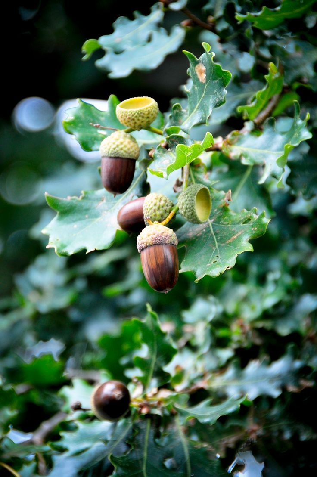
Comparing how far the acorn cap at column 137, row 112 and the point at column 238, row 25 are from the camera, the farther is the point at column 238, row 25.
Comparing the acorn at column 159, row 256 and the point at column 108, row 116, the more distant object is the point at column 108, row 116.
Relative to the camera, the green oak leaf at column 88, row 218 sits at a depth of 12.1 inches.
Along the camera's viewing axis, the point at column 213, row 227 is 11.2 inches out.
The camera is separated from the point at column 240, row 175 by 13.9 inches.
